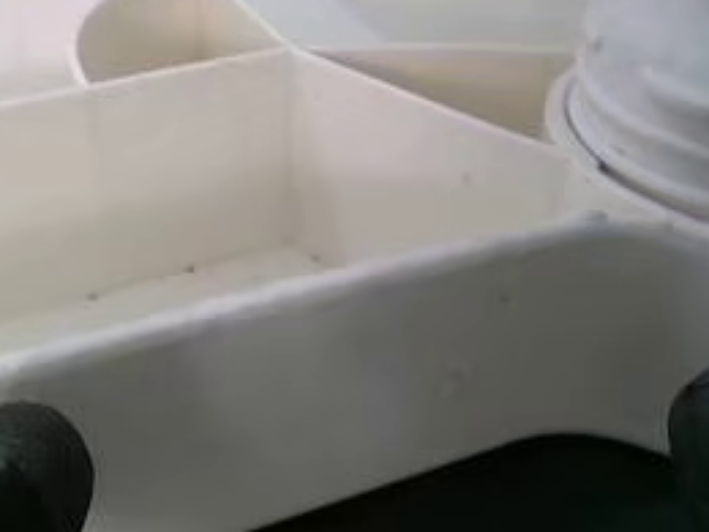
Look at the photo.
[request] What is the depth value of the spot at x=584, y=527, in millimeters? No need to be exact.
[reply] 140 mm
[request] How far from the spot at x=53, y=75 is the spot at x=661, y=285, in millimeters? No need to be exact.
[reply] 104 mm
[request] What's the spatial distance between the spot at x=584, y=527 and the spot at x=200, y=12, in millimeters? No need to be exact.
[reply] 99 mm
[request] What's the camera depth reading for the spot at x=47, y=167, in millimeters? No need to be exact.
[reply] 146 mm
